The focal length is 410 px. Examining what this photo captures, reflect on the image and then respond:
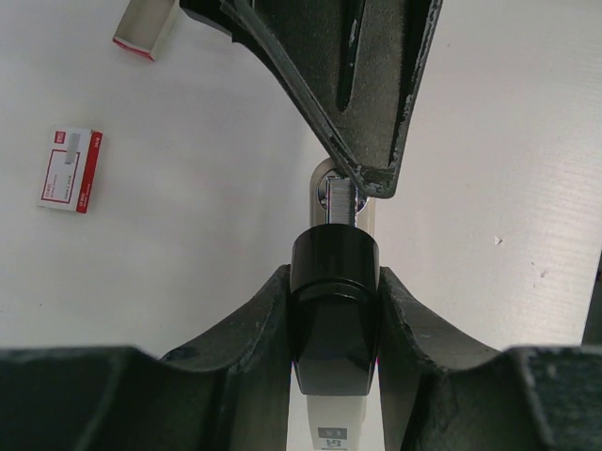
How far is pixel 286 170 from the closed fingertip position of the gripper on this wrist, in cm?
18.1

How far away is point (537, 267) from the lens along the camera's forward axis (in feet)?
0.890

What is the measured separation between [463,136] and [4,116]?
0.386 m

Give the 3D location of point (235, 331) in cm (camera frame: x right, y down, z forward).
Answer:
(-1.4, 2.3, 8.9)

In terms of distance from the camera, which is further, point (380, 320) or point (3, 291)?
point (3, 291)

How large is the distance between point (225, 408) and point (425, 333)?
1.86 inches

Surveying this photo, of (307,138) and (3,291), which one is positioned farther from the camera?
(3,291)

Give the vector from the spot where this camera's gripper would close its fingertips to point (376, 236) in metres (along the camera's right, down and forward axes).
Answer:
(0.044, -0.011, 0.149)

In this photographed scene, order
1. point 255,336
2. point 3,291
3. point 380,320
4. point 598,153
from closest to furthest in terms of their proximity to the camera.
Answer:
point 255,336, point 380,320, point 598,153, point 3,291

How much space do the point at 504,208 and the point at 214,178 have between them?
0.725 ft

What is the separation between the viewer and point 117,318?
335 mm

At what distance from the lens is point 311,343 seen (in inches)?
4.68

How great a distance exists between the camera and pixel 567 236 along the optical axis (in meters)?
0.269

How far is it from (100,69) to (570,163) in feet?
1.257

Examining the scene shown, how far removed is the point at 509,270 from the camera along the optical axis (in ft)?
0.903

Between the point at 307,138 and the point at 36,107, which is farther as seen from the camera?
the point at 36,107

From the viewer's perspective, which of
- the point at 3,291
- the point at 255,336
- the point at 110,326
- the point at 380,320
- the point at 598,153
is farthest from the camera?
the point at 3,291

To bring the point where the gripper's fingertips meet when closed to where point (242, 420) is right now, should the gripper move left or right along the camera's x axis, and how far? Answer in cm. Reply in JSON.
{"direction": "left", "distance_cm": 2.1}

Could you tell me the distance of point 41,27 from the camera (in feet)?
1.237

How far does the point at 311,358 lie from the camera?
12.3 centimetres

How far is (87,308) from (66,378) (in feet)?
1.138

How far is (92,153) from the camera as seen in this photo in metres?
0.348

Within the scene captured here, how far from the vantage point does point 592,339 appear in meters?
0.262

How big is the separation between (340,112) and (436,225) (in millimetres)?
181

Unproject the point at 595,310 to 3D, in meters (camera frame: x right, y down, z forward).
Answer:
(0.208, 0.060, 0.264)

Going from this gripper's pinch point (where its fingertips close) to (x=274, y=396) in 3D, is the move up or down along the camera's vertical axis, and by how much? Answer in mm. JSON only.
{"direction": "down", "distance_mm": 18}

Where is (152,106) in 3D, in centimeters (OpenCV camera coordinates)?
(-12.1, -9.8, 34.7)
